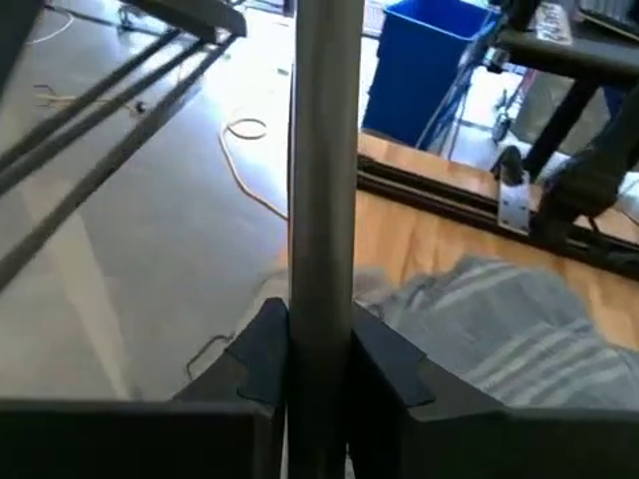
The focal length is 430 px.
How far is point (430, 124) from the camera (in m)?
2.147
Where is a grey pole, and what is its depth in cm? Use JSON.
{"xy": [325, 84], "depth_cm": 8.1}
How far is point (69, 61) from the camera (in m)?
2.517
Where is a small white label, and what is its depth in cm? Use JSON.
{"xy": [553, 28], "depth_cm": 95.9}
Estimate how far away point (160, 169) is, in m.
2.017
